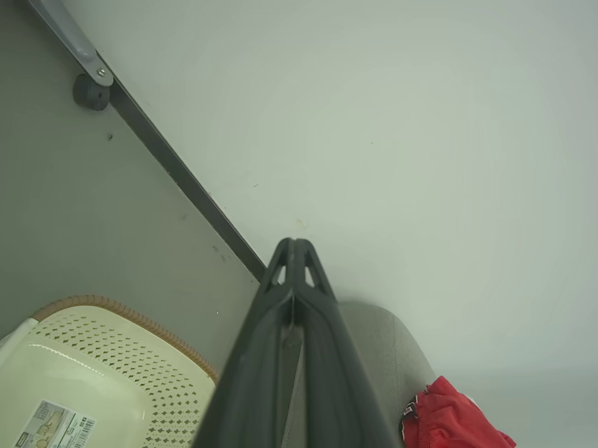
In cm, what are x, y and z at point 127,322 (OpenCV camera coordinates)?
(-21.0, 12.1, 35.5)

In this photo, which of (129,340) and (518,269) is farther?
(518,269)

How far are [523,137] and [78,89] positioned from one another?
76.4 cm

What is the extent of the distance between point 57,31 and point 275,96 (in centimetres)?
37.6

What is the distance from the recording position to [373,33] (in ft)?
1.494

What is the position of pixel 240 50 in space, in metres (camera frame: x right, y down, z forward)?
(-0.096, -0.288, 0.500)

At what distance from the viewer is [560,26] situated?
39.6 centimetres

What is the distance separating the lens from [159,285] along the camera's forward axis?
1.855 feet

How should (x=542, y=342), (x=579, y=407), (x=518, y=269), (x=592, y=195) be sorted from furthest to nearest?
(x=579, y=407) > (x=542, y=342) > (x=518, y=269) > (x=592, y=195)

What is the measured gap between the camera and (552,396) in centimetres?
83.5

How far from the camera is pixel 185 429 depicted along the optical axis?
402 millimetres

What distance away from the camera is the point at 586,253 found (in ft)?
1.873

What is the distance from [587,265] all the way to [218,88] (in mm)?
795

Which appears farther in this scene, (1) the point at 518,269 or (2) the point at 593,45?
(1) the point at 518,269

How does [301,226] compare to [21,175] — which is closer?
[21,175]

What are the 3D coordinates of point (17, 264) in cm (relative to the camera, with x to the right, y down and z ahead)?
(-38.1, 5.5, 38.3)

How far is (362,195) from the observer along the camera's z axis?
2.002 ft

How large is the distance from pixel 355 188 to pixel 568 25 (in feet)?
1.250

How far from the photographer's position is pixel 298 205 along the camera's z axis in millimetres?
652

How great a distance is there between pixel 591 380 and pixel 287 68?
3.596ft

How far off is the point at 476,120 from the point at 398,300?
44.6 cm

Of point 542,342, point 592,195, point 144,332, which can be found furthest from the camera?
point 542,342

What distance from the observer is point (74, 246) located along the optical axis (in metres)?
0.454
